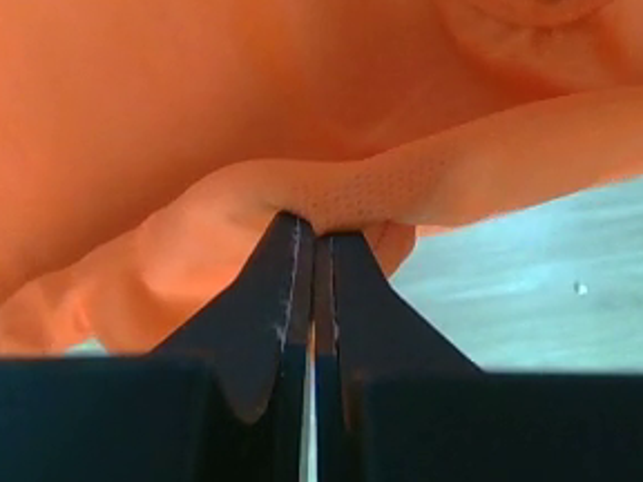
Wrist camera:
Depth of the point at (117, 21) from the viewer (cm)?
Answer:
30.7cm
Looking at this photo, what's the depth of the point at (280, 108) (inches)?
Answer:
12.1in
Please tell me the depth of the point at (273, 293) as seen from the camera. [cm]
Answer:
10.6cm
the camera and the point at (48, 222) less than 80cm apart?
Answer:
Yes
